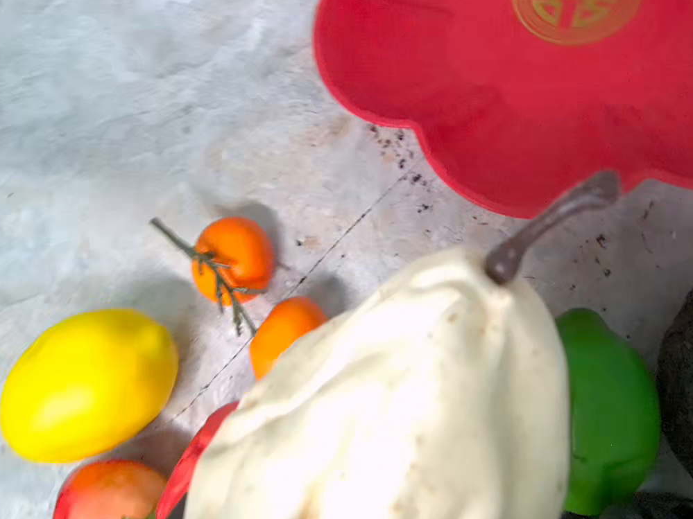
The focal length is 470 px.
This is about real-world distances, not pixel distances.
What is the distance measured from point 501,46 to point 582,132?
2.44 inches

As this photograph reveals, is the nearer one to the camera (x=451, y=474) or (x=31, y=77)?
(x=451, y=474)

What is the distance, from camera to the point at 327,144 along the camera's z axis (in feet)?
0.848

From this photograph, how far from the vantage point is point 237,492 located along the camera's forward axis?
6.9 centimetres

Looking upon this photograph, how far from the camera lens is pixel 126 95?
311 mm

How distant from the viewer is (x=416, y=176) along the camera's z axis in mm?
240

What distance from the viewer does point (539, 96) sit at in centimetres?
22.6

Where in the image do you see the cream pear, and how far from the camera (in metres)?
[373, 471], 0.060 metres

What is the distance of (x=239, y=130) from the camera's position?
0.913 feet

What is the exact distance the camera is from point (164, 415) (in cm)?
25.7

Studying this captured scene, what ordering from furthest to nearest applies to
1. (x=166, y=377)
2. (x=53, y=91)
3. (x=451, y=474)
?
(x=53, y=91) → (x=166, y=377) → (x=451, y=474)

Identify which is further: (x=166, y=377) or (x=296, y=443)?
(x=166, y=377)

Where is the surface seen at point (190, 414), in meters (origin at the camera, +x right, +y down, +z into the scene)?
(-0.083, 0.077, 0.253)

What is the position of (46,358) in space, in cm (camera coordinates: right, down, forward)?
(-13.5, 4.2, 21.3)

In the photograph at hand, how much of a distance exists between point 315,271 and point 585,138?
0.140 m

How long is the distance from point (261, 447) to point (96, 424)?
6.97 inches

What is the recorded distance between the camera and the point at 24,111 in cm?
33.7

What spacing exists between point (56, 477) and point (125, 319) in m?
0.118
